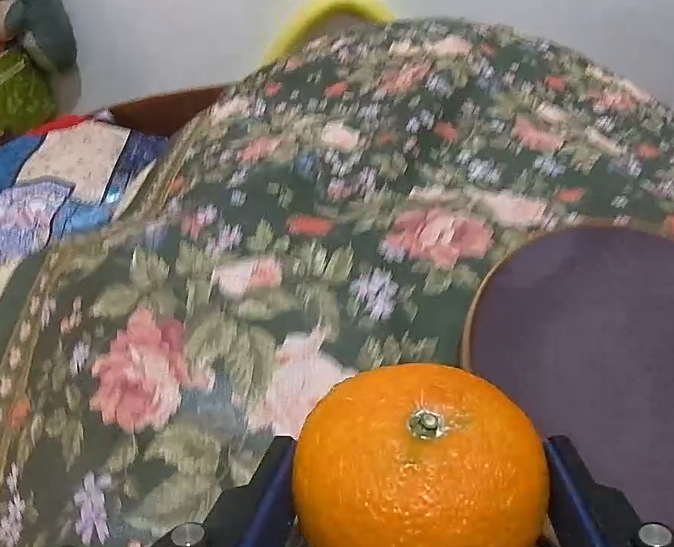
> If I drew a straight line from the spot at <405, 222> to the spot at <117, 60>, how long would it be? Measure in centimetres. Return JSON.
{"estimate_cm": 145.3}
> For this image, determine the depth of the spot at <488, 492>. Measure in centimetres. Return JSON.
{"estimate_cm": 8.0}
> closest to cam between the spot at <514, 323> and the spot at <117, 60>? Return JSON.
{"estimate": "spot at <514, 323>"}
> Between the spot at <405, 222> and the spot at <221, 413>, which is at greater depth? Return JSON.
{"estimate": "spot at <405, 222>"}
